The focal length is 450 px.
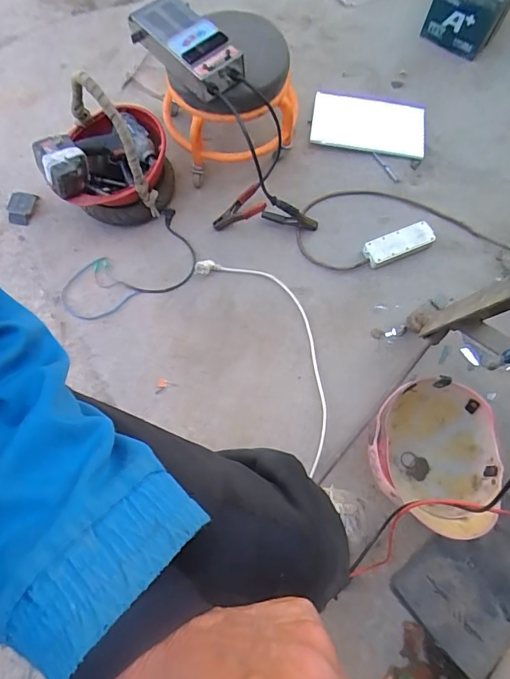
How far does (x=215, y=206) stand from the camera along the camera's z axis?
3.823 ft

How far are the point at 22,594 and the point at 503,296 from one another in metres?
0.700

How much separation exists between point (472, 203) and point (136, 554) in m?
1.319

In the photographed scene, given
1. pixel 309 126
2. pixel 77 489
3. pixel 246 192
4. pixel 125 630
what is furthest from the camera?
pixel 309 126

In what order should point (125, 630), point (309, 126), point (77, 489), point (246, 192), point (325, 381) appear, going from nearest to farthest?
point (125, 630)
point (77, 489)
point (325, 381)
point (246, 192)
point (309, 126)

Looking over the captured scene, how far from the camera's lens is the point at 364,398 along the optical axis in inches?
38.66

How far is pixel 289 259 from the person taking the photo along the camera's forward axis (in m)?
1.097

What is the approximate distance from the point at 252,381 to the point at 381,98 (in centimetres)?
130.2

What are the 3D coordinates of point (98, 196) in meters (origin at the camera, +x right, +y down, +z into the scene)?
(-0.361, -0.329, 1.027)

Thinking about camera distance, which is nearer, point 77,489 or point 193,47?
point 77,489

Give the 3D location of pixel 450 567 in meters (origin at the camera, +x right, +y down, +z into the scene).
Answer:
(0.376, 0.440, 0.856)

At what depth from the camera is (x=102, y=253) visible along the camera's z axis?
109.2 centimetres

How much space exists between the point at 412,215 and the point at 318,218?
0.270 metres

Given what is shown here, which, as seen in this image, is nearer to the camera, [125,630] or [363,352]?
[125,630]

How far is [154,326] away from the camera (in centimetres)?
103.4

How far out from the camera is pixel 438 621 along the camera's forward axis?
32.14 inches

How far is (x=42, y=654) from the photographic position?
0.650 feet

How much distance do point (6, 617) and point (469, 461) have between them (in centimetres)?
83.5

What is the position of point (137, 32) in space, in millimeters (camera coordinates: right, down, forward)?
(-288, -754, 1095)

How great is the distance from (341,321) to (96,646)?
92.3cm

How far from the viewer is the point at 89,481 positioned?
0.233 metres

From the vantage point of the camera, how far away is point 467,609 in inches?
32.30

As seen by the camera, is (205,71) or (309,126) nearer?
(205,71)
